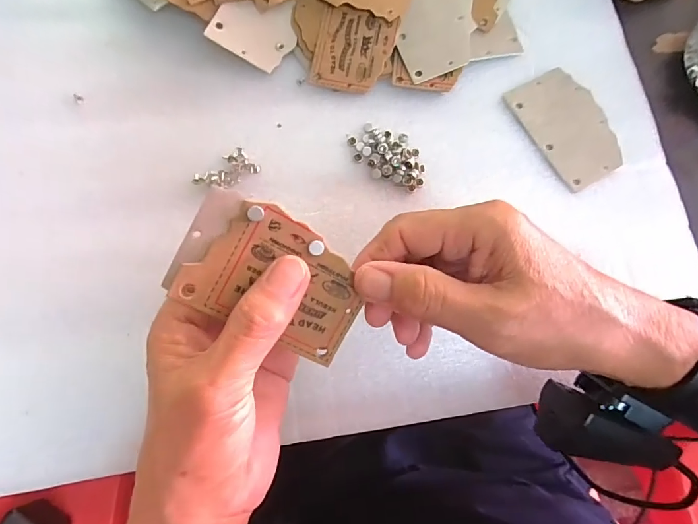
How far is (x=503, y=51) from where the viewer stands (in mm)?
308

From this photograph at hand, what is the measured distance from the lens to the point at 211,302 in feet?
0.603

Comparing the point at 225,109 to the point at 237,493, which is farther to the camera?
the point at 225,109

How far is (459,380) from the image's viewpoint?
260mm

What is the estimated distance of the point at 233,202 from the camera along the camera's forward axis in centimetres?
18.3

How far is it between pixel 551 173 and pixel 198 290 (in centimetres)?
24.2

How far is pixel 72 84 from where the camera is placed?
0.981 feet

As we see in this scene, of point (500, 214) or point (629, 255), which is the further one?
point (629, 255)

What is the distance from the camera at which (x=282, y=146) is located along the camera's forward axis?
0.294 meters

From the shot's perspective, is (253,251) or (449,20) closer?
(253,251)

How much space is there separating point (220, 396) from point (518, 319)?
0.120 m

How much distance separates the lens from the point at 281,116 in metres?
0.299

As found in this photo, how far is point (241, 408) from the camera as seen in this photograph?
0.555 ft

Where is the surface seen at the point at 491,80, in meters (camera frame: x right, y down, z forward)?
(0.103, -0.131, 0.305)

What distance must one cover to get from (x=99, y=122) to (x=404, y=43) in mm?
222

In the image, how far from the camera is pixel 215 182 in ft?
0.926

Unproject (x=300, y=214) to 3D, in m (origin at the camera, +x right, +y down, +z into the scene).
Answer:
(-0.032, -0.031, 0.281)

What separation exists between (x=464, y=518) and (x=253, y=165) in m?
0.281

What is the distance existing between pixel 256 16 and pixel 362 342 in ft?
0.789

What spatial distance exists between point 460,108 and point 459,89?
0.047ft

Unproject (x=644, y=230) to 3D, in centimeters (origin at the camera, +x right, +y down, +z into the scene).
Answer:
(19.9, -2.1, 28.4)
